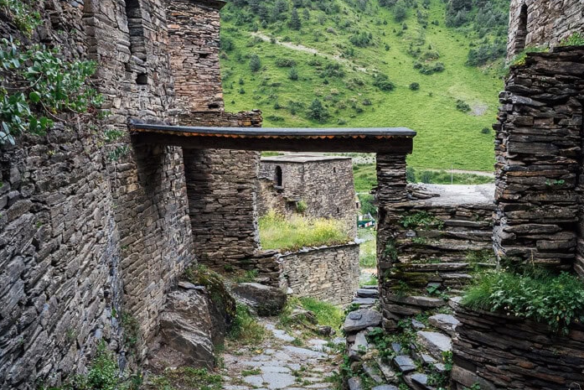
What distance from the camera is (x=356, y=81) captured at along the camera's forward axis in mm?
42998

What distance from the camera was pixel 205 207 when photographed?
402 inches

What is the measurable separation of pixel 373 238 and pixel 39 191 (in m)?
29.6

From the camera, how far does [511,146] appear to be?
460 centimetres

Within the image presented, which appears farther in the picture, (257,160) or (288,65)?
(288,65)

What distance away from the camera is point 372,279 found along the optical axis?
21.2m

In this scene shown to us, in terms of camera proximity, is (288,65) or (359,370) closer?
(359,370)

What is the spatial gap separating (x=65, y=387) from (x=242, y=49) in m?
43.8

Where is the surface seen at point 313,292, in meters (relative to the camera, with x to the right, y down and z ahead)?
(0.74, 3.20, 14.32)

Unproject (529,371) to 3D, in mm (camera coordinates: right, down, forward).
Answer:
(2511, 1870, 4457)

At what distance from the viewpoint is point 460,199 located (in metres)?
7.70

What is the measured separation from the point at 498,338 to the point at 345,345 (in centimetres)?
364

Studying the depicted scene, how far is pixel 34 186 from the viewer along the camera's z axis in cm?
370

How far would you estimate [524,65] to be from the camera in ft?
14.7

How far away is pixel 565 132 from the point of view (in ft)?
14.7

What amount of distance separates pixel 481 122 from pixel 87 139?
127 feet

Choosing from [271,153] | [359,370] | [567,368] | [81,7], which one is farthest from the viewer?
[271,153]

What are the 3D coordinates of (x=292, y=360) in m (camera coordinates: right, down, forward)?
(0.01, 3.13, 8.30)

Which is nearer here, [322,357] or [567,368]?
[567,368]

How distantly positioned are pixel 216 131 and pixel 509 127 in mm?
4189

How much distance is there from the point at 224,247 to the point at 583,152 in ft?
25.6

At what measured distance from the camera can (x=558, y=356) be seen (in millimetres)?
4274

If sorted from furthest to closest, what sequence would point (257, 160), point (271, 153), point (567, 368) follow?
point (271, 153)
point (257, 160)
point (567, 368)
